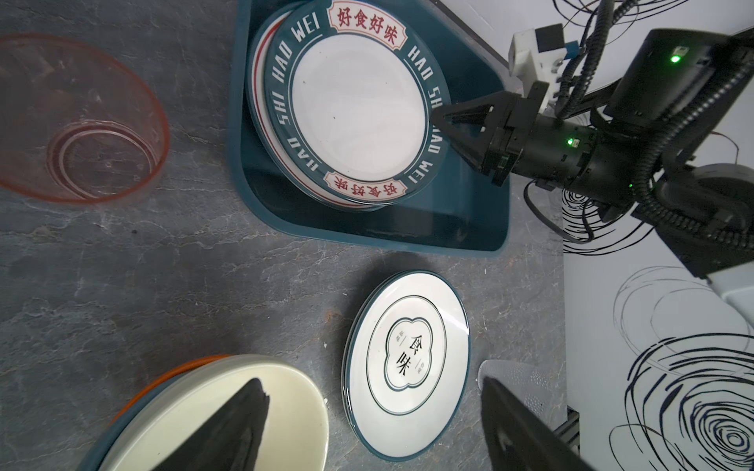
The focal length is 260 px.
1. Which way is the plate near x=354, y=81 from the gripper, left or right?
With the gripper as reference, the plate near x=354, y=81 sits to the left.
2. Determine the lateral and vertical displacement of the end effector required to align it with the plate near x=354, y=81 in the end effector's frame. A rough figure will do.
To line the gripper up with the plate near x=354, y=81 in its own frame, it should move 2 cm left and 10 cm up.
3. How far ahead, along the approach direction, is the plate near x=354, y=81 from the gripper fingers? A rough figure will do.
Along where the gripper points, the separation between its tips and the plate near x=354, y=81 is 26 cm.
